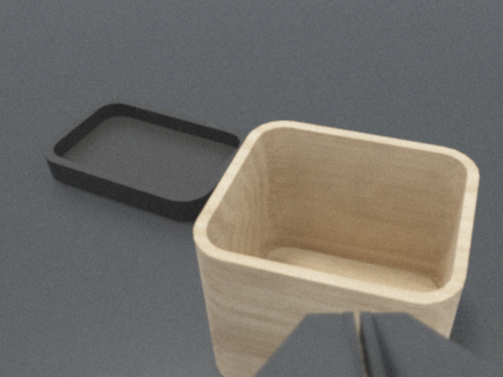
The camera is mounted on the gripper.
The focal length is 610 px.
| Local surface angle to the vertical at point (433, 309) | 0° |
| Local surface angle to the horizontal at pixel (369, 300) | 90° |
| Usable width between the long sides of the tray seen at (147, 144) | 5 cm |
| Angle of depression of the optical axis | 41° |
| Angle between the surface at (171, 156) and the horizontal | 0° |
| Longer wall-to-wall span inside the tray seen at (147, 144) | 8 cm |
